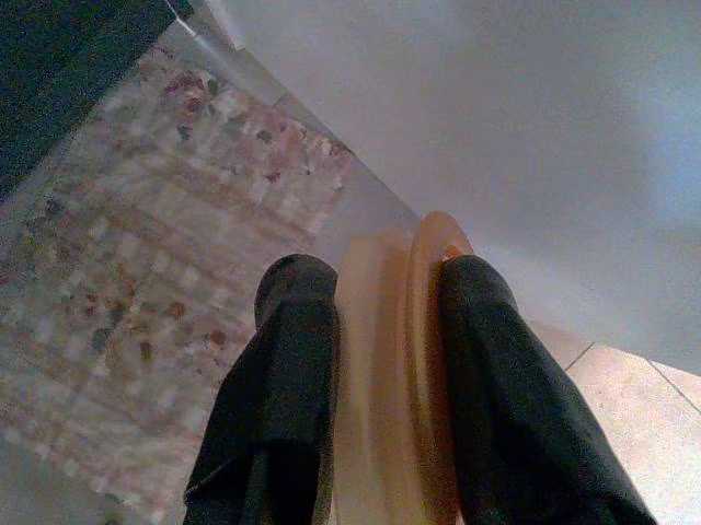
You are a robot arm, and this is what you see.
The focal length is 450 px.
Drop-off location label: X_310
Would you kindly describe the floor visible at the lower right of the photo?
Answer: It is a light-coloured tiled floor with dark lines between the tiles.
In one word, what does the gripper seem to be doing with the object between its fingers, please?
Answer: Holding
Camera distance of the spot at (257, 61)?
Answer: Somewhere near 673 millimetres.
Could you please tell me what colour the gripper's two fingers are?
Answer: Black
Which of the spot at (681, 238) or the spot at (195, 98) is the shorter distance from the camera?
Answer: The closer one is the spot at (681, 238).
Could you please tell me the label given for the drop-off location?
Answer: X_310
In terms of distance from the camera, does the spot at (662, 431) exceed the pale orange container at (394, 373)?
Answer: yes
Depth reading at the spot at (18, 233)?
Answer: That's 684 millimetres.
